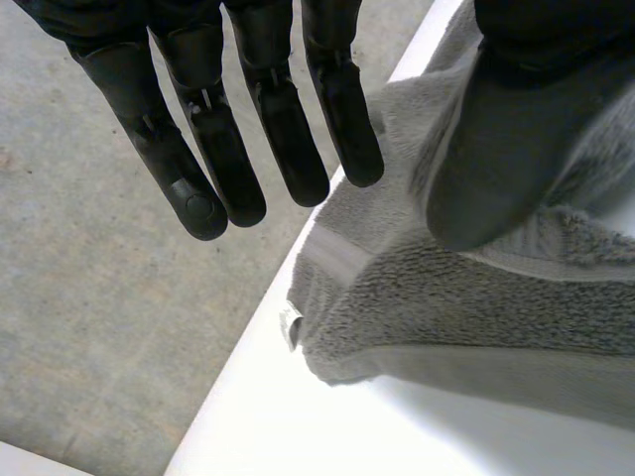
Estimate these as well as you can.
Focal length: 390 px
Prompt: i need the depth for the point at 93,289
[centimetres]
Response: approximately 55.2 cm

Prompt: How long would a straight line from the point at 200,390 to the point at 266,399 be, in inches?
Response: approximately 9.7 in

